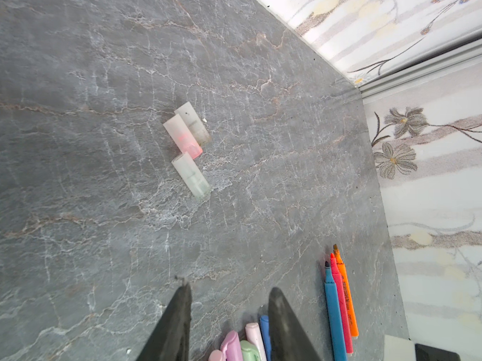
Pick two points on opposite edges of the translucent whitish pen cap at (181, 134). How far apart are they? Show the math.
Actual span ≈ 3.5 cm
Edge pixels: (170, 118), (196, 156)
Span in pixels = sqrt((196 - 170)^2 + (156 - 118)^2) = 46 px
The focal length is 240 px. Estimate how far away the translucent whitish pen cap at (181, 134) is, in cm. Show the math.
Distance = focal length * actual span / span in pixels = 240 * 3.5 / 46 = 18.3 cm
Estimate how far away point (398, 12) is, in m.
0.474
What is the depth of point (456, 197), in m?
0.590
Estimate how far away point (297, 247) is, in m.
0.296
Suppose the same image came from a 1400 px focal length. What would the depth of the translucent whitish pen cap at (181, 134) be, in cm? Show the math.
Distance = focal length * actual span / span in pixels = 1400 * 3.5 / 46 = 106.5 cm
